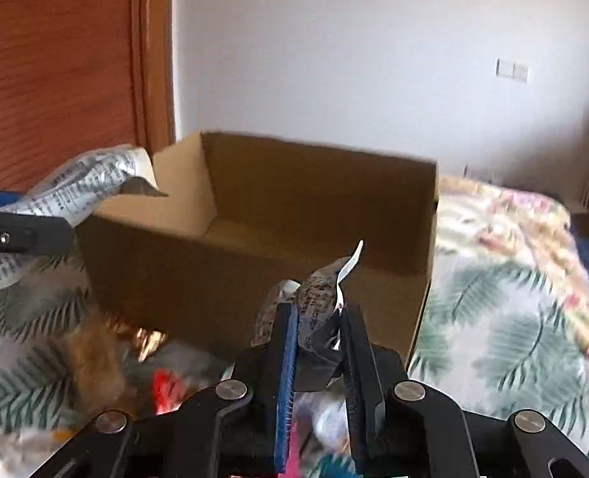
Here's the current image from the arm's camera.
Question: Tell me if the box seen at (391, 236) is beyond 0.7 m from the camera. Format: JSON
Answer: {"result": false}

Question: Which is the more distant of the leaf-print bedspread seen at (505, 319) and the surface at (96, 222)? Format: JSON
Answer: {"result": "leaf-print bedspread seen at (505, 319)"}

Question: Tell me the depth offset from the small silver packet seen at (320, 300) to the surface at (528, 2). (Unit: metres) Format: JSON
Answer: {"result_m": 1.322}

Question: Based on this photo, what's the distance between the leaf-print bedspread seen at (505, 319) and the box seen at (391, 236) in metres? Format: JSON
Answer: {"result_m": 0.170}

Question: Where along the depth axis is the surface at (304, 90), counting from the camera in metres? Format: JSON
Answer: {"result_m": 2.062}

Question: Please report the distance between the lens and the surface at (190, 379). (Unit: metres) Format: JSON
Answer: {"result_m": 0.306}

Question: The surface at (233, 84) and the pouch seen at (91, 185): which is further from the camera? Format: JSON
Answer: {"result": "surface at (233, 84)"}

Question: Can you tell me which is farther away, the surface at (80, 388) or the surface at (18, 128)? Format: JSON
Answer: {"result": "surface at (18, 128)"}

